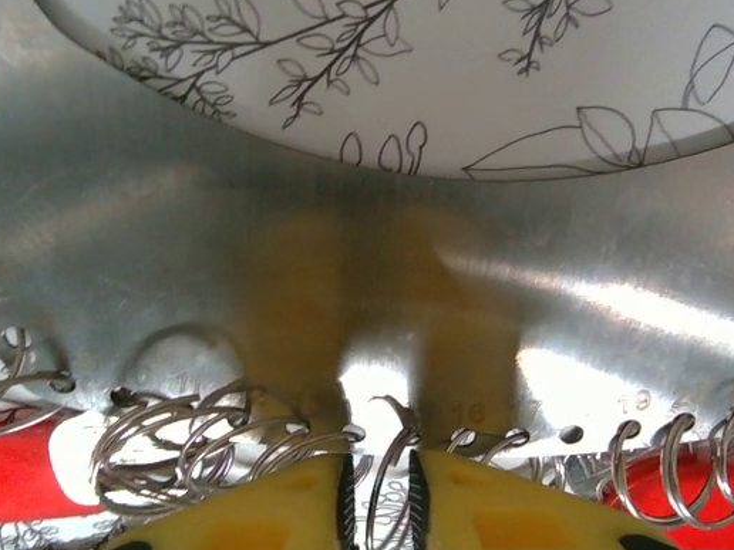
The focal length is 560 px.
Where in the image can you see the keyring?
[406,439]

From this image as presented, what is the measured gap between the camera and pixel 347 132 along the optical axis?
0.078 m

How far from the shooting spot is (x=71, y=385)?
3.78 inches

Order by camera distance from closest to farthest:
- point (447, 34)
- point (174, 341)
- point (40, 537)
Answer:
point (447, 34) < point (174, 341) < point (40, 537)

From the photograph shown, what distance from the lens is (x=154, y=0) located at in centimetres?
7.0

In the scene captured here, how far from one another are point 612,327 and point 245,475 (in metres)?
0.072

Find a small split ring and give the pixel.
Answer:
[373,500]

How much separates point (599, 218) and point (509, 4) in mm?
34

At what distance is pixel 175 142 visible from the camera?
3.07 inches

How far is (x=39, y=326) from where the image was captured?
9.1 cm

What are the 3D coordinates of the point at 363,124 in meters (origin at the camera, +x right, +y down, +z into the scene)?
(0.000, -0.021, 0.077)

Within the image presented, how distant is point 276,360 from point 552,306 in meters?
0.047

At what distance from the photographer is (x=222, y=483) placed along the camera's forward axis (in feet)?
0.349

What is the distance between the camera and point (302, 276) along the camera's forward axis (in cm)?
8.7

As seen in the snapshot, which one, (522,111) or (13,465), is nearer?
(522,111)

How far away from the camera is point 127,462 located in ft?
0.340

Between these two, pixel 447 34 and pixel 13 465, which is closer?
pixel 447 34

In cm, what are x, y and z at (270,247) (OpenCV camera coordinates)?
(-1.5, -0.4, 8.5)

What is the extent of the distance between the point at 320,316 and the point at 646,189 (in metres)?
0.054
